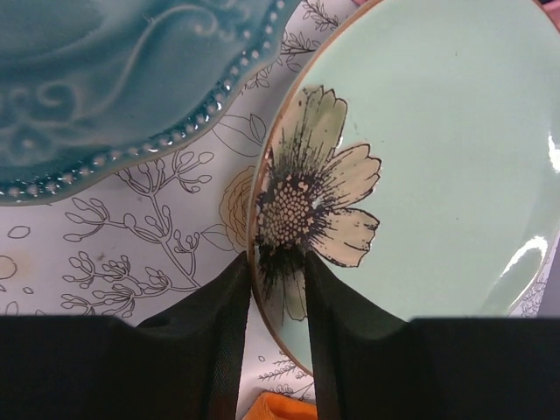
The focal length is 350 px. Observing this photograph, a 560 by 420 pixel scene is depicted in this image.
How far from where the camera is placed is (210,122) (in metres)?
0.107

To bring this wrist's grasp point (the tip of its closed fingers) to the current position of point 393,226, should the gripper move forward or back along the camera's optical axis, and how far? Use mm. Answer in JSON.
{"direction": "forward", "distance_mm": 23}

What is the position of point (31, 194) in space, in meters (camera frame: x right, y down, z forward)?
(-0.068, -0.005, 0.093)

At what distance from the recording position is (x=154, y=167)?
0.127m

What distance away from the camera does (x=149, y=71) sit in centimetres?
10.4

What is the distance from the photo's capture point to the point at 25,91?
0.096m

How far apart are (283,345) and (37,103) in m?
0.126

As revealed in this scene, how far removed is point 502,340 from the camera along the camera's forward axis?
0.107 ft

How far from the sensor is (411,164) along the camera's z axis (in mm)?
166

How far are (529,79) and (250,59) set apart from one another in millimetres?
149

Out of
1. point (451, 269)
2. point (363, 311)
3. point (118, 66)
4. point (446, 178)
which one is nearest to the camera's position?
point (363, 311)

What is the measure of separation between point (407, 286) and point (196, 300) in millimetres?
136

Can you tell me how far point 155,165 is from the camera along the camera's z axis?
0.127m

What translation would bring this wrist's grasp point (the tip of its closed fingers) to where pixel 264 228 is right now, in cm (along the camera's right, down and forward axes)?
(-0.5, -1.3, -1.6)

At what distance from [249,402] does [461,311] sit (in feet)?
0.463

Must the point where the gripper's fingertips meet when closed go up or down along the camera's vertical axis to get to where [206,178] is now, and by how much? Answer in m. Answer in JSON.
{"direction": "up", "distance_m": 0.033}

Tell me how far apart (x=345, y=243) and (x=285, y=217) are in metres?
0.038

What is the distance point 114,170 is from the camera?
99 millimetres

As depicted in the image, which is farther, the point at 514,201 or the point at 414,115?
the point at 514,201

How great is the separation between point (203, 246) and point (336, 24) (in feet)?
0.352

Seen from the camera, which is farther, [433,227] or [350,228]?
[433,227]

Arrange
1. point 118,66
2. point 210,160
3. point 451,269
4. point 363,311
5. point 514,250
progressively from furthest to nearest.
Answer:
point 514,250 → point 451,269 → point 210,160 → point 118,66 → point 363,311

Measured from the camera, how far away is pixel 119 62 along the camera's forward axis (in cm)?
10.3

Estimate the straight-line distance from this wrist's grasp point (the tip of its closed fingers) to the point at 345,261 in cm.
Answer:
3.5

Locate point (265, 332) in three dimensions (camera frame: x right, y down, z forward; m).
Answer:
(-0.007, 0.058, 0.167)

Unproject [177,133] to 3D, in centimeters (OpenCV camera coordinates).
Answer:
(-3.1, -2.4, 10.4)
